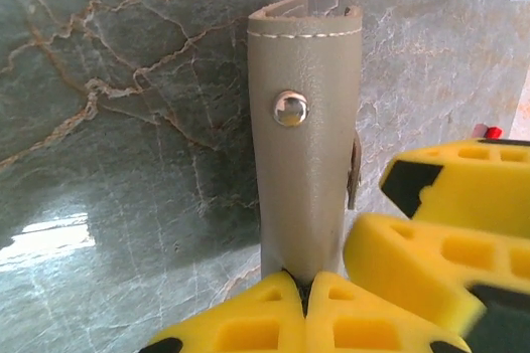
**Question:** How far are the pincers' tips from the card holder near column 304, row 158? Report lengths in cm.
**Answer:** 3.4

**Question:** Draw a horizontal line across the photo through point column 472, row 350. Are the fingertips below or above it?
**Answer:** above

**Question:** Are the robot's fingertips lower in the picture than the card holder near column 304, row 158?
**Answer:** yes

